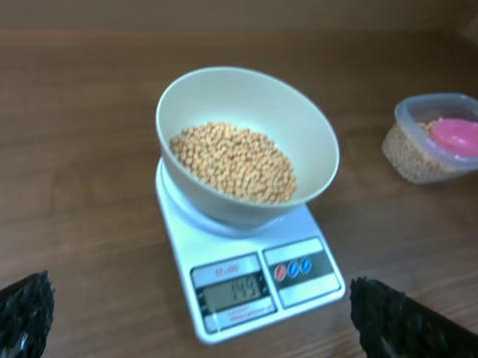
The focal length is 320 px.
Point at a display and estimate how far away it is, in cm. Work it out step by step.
Position in the image: (236, 291)
Endpoints: (205, 301), (257, 285)
Span in the image = sqrt((257 - 205)^2 + (301 - 285)^2) = 54 px
Actual span: about 5.0 cm
Distance = focal length * actual span / span in the image = 320 * 5.0 / 54 = 29.6 cm
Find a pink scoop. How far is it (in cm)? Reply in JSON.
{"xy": [460, 134], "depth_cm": 44.2}
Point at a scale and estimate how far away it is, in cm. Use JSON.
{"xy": [261, 274], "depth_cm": 29.5}
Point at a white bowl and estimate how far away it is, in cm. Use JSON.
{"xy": [232, 94], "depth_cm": 35.0}
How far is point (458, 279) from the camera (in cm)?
36.0
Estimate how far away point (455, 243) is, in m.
0.392
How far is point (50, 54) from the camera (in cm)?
44.9
